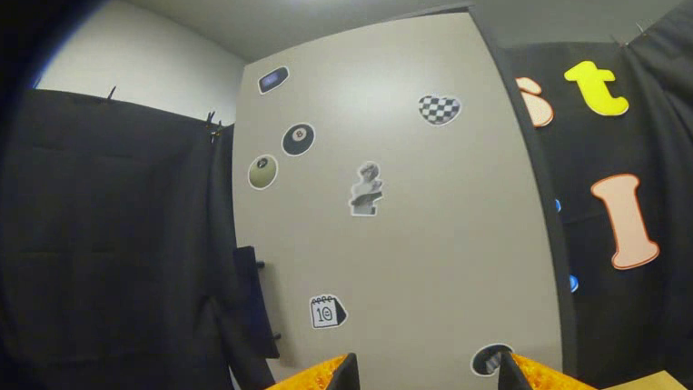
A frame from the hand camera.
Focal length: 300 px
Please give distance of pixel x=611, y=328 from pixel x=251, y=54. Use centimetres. 303.5 cm or so.
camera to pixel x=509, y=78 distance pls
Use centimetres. Approximately 29.2 cm.
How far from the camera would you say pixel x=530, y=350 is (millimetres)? The camera is 212 mm from pixel x=530, y=350.
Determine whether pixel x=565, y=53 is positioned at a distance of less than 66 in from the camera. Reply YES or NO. YES
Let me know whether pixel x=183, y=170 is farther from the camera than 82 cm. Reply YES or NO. NO
